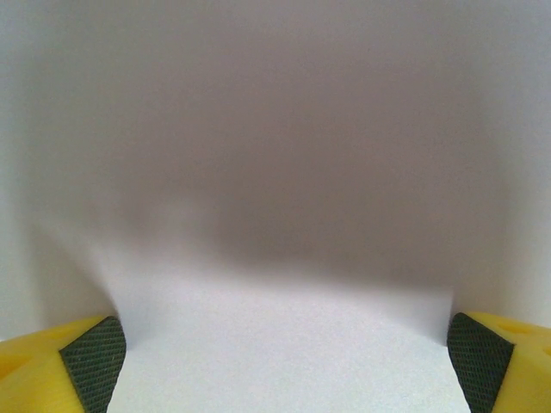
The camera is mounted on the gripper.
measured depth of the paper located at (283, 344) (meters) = 0.098
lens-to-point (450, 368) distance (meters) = 0.100
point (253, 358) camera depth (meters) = 0.099
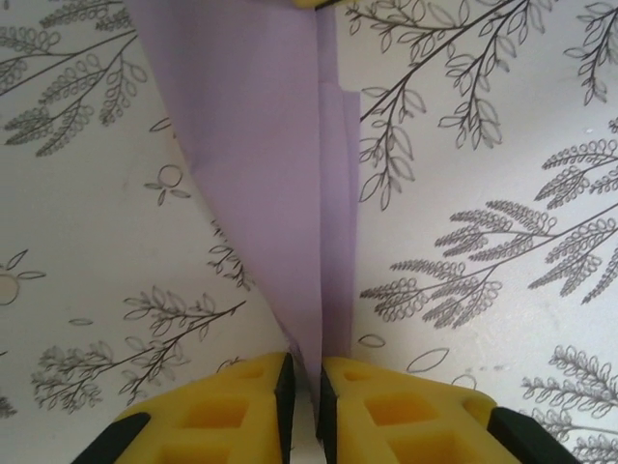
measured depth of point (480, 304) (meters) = 0.093
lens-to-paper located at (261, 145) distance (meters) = 0.090
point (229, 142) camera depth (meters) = 0.091
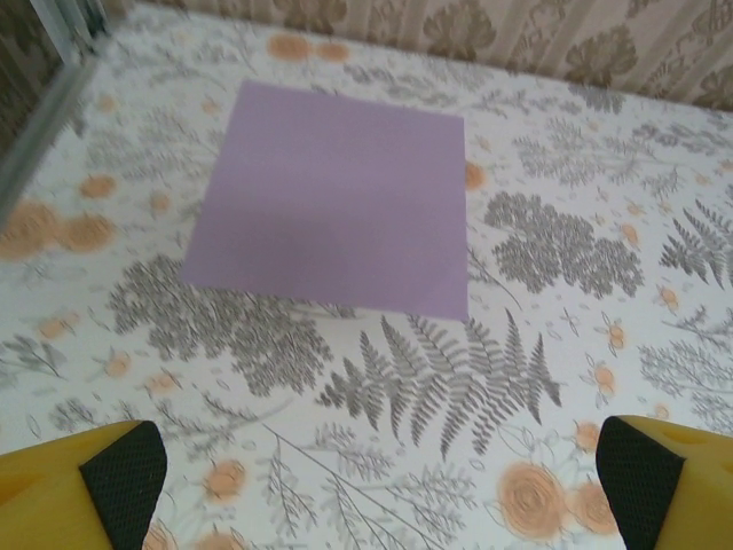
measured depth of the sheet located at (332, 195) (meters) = 0.341
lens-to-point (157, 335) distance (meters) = 0.275
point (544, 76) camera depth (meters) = 0.446
